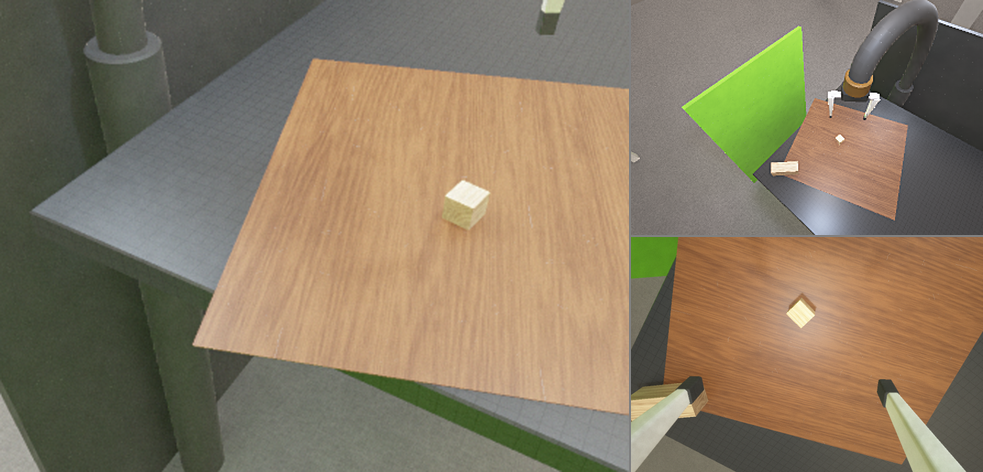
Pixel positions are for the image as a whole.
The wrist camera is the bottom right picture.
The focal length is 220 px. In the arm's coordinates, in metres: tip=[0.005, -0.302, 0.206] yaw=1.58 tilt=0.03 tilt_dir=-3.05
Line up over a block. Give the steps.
Block: pixel (801, 312)
Where the gripper would land: (805, 319)
Gap right in the picture ≈ -0.006 m
Gap up in the picture ≈ 0.009 m
Picture right, in the arm's axes = (cos(yaw), sin(yaw)) = (cos(1.58), sin(1.58)) = (-0.009, 1.000)
Picture up, in the arm's axes = (-sin(yaw), cos(yaw)) = (-1.000, -0.009)
Move = gap right × picture right + gap up × picture up = -0.006 × (-0.009, 1.000) + 0.009 × (-1.000, -0.009) = (-0.009, -0.006) m
Goal = tip + move = (0.005, -0.302) + (-0.009, -0.006) = (-0.004, -0.308) m
Distance to move = √((-0.009)² + (-0.006)²) = 0.011 m
Lined up already (within 0.02 m)? 0.011 < 0.02, so yes
